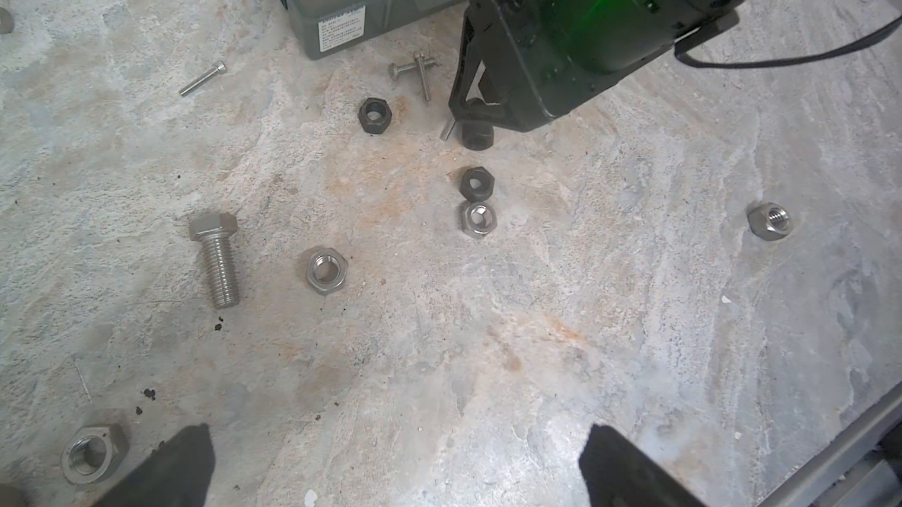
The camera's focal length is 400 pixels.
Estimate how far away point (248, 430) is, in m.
0.215
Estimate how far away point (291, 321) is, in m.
0.235
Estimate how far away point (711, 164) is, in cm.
31.7
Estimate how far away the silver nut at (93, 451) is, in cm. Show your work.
Physical size ≈ 2.8 cm
Edges: (91, 426), (97, 482)
Size in the image = √((97 − 91)² + (482 − 426)²) = 56 px
Depth = focal length × physical size ÷ size in the image = 400 × 2.8 ÷ 56 = 20.0 cm
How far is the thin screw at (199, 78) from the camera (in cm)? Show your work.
Physical size ≈ 3.4 cm
Edges: (179, 91), (225, 64)
Size in the image = √((225 − 179)² + (91 − 64)²) = 53 px
Depth = focal length × physical size ÷ size in the image = 400 × 3.4 ÷ 53 = 25.7 cm
